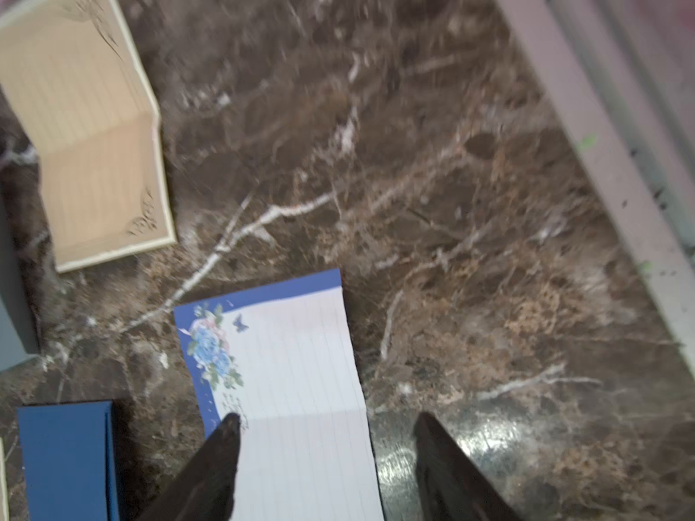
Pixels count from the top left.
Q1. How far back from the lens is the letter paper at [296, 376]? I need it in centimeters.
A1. Somewhere near 19.2 cm.

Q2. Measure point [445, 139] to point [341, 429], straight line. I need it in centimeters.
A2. Close to 17.9 cm.

